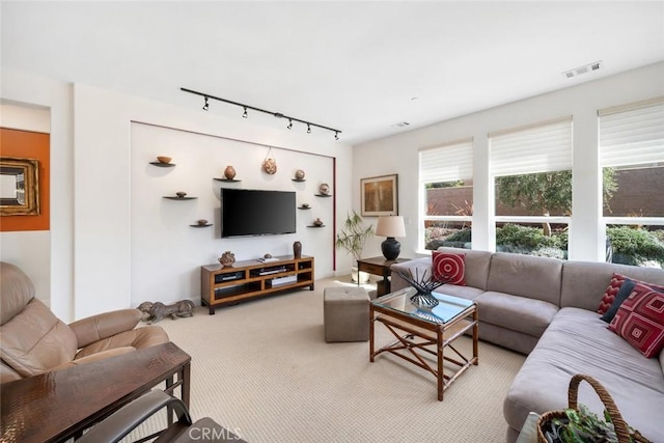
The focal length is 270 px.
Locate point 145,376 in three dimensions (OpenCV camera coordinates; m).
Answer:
(-0.79, 0.66, 1.13)

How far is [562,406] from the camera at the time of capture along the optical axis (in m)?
1.18

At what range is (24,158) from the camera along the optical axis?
3182mm

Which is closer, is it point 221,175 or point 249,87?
point 249,87

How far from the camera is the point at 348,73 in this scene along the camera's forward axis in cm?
260

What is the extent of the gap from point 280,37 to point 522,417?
2.82m

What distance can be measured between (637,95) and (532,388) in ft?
9.82

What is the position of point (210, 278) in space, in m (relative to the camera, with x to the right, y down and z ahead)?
(-1.52, 0.71, 3.30)

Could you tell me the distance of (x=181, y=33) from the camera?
2.05 meters

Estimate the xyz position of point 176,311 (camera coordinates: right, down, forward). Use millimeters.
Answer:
(-1871, 1089, 3199)

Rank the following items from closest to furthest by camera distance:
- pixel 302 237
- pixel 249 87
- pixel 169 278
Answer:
pixel 249 87 → pixel 169 278 → pixel 302 237

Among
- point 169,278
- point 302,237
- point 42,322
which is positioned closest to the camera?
point 42,322

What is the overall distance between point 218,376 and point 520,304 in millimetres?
2649

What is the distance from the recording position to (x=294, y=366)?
216 cm

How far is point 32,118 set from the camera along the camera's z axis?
323 cm

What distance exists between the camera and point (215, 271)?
333 centimetres

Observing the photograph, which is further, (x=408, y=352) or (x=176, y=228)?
(x=176, y=228)

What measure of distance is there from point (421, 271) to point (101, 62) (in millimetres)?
3919

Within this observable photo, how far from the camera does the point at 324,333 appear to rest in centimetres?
274

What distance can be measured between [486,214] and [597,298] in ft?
4.71

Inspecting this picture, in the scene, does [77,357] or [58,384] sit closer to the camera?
[58,384]

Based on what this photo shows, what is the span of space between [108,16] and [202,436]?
2.65 m

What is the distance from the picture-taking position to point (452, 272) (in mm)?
3150
